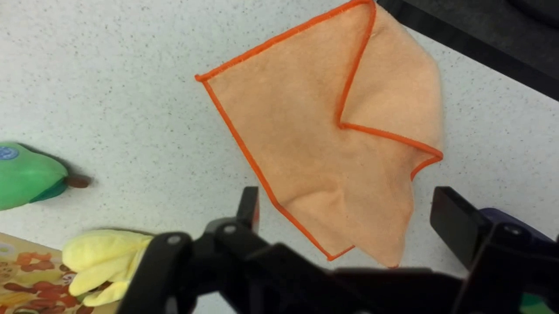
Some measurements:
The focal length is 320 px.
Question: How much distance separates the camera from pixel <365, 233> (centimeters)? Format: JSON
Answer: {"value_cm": 32.9}

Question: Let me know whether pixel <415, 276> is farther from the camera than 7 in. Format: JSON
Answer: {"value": false}

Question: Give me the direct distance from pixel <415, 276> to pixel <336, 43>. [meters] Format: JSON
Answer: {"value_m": 0.229}

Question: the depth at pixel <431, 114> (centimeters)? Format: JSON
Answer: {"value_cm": 28.5}

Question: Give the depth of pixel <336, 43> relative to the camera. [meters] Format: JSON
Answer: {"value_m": 0.279}

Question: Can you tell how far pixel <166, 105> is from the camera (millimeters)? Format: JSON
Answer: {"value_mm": 302}

